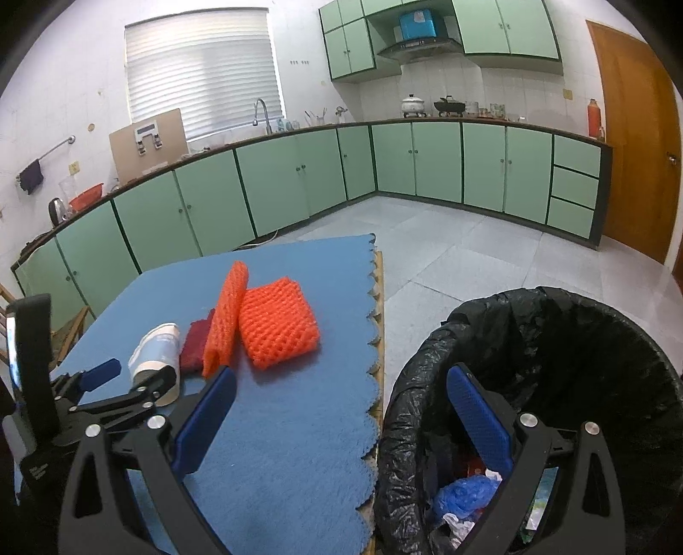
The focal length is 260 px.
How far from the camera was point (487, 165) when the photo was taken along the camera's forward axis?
5.175ft

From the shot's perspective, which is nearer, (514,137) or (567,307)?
(567,307)

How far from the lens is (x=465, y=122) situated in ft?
4.93

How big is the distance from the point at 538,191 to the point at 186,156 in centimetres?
244.7

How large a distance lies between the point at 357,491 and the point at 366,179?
8.331 ft

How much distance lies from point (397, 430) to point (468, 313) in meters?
0.12

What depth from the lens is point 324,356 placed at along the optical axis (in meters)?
0.23

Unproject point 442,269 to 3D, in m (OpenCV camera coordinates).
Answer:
(0.501, -0.105, 1.248)

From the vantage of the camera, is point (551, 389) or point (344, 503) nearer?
point (344, 503)

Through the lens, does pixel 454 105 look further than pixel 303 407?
Yes

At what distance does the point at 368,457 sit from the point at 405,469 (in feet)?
0.11

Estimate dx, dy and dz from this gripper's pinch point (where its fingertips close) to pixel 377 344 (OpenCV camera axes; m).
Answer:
(0.031, 0.014, 0.111)

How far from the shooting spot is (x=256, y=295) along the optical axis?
271 mm

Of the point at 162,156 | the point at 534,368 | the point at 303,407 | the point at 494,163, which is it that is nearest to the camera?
the point at 303,407

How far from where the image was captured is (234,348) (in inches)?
10.01

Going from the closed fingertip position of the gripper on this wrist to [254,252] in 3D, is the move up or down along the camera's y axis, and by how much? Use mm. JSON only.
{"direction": "up", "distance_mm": 105}

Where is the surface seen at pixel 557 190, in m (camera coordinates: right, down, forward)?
(1.475, -0.687, 1.241)

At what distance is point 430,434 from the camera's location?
0.512ft

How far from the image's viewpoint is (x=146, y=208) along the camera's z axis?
3.861 ft

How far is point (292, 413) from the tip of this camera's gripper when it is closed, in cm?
9.0

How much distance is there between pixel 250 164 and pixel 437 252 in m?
1.33

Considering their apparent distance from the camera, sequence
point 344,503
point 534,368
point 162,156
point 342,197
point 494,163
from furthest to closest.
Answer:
point 342,197, point 494,163, point 162,156, point 534,368, point 344,503

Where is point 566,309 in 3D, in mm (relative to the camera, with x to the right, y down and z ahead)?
(239, 21, 203)

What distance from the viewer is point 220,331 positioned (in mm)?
207

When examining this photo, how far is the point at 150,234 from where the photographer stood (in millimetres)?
1254

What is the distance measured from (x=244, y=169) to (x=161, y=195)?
586 mm

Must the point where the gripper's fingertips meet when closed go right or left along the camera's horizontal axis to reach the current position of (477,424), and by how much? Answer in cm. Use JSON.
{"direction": "right", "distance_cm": 4.8}
